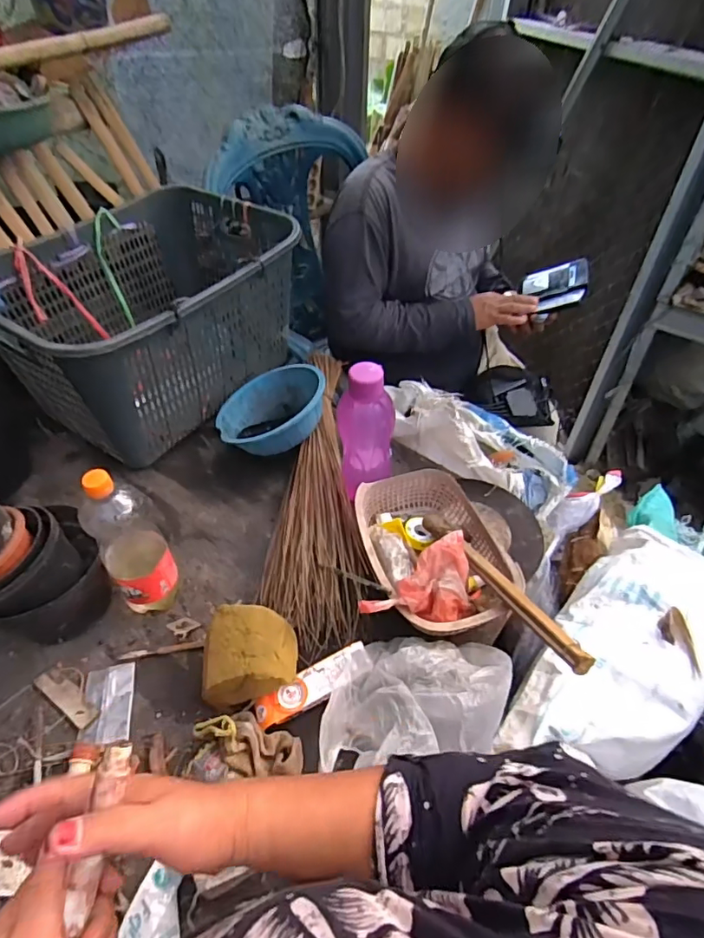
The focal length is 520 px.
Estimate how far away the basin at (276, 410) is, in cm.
100.9
